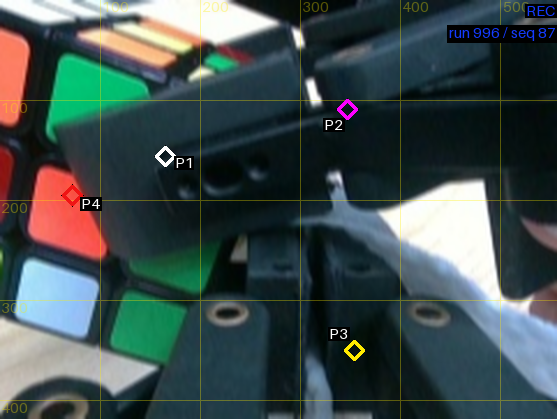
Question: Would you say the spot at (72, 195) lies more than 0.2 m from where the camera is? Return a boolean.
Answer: False

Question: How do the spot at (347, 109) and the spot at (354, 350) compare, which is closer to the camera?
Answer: The spot at (347, 109)

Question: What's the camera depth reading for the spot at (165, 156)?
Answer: 0.096 m

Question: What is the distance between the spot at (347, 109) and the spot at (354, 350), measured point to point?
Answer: 0.047 m

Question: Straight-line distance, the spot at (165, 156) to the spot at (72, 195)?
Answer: 0.034 m

